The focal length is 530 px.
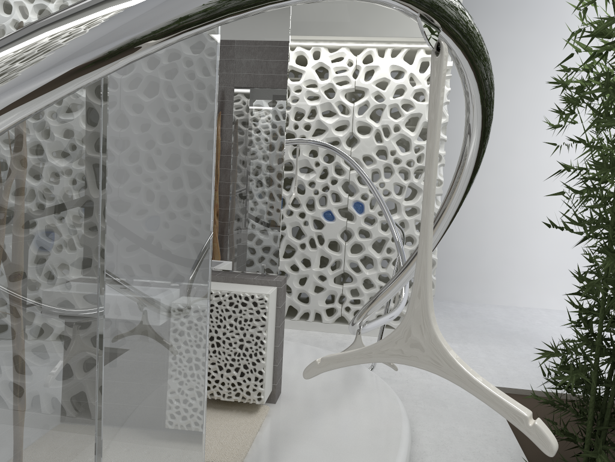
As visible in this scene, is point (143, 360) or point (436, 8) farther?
point (143, 360)

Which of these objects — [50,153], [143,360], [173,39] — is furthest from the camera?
[143,360]

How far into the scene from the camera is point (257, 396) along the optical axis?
336cm

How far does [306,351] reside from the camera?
479cm

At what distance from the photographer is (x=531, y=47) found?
7.53m

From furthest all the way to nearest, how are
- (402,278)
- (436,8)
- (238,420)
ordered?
(238,420), (402,278), (436,8)

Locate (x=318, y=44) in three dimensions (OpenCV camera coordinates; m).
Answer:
(0.11, -1.98, 5.66)

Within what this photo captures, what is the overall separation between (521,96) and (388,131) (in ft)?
8.27

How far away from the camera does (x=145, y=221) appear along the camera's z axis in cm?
144

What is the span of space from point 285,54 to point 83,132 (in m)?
2.53

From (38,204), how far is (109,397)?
0.49 meters

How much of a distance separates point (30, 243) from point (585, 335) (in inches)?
119

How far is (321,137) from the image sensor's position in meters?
5.81

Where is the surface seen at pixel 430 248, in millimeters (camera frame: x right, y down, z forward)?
(186, 27, 808)

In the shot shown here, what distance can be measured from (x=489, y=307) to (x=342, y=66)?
4.14m

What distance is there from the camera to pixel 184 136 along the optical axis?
1671mm

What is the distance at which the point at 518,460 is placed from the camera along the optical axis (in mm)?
3338

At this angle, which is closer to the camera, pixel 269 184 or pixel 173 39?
pixel 173 39

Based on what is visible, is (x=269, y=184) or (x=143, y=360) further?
(x=269, y=184)

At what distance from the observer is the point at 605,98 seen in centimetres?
278

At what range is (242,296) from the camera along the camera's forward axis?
3.31m

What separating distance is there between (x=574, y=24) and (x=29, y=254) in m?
8.10

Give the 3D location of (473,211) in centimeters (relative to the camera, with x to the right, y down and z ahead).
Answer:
(244, -29, 783)
